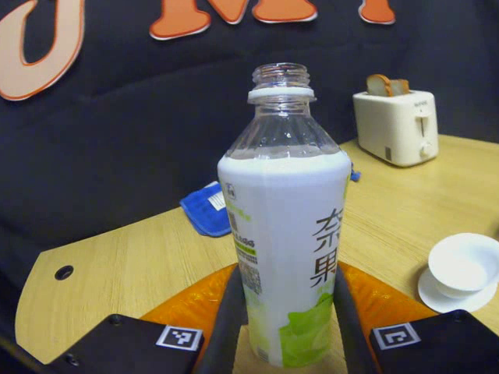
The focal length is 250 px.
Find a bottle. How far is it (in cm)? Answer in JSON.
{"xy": [282, 164], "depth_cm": 8.9}
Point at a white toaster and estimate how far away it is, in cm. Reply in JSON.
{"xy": [397, 118], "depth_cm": 45.0}
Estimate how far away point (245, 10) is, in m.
0.383
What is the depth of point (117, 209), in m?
0.388
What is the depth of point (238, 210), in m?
0.097
